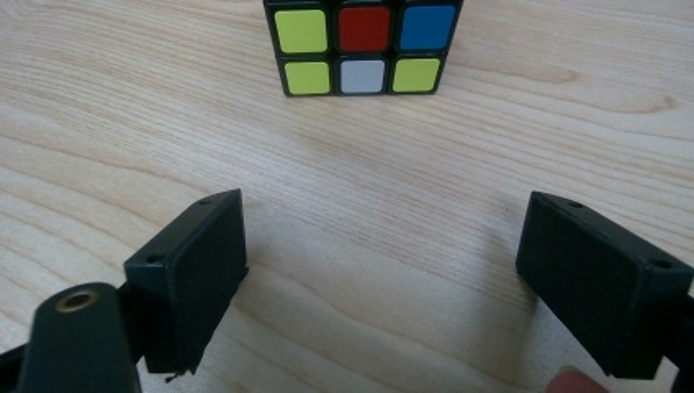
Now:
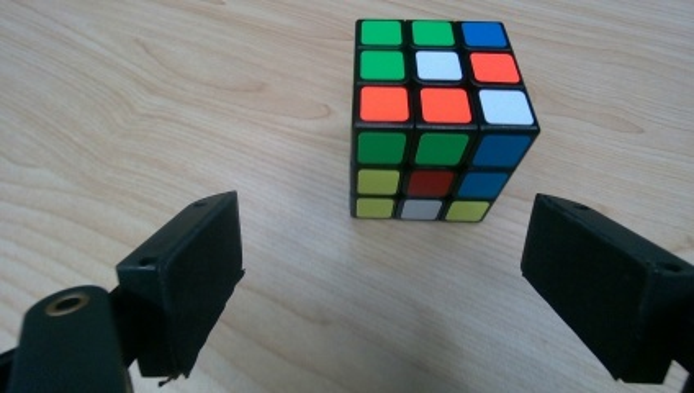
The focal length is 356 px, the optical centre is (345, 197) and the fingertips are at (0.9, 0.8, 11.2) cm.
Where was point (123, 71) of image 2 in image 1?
out of view
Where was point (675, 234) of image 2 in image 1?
[652, 95]
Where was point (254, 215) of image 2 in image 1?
[175, 102]
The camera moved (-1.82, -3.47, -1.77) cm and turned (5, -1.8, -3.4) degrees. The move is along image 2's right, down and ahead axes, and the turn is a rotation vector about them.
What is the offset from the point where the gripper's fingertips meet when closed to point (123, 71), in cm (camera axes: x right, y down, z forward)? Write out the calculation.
Match in image 1: out of view, so can't triangulate
Estimated depth ≈ 20.3 cm
Right of the camera ≈ -12.8 cm
Down from the camera ≈ -7.3 cm
From the fingertips = (right, down, depth) − fingertips = (-12.8, -7.3, 20.3) − (0.9, 0.8, 11.2) = (-13.7, -8.1, 9.1) cm
Between the fingers? no
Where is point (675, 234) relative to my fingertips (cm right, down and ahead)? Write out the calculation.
Match in image 1: (652, 95)
Lens distortion: small
With the camera's turn undone = (652, 95) rotated by (-5, 1.8, 3.4) degrees = (671, 144)
Parallax in y = 144 − 234 = -90 px
Pixels from centre = 144 − 197 = -53 px
Depth = (focal length × move down − pixels from centre × move ahead) / parallax = (356 × (-3.47) − (-53) × (-1.77)) / (-90) = (-1235.32 − 93.81) / (-90) = -1329.13 / (-90) = 14.8 cm
Right of the camera = (x − centre x) × depth / focal length = (675 − 345) × 14.8 / 356 = 13.7 cm
Down from the camera = (y − centre y) × depth / focal length = (234 − 197) × 14.8 / 356 = 1.5 cm
From the fingertips = (right, down, depth) − fingertips = (13.7, 1.5, 14.8) − (0.9, 0.8, 11.2) = (12.8, 0.7, 3.6) cm
Between the fingers? no
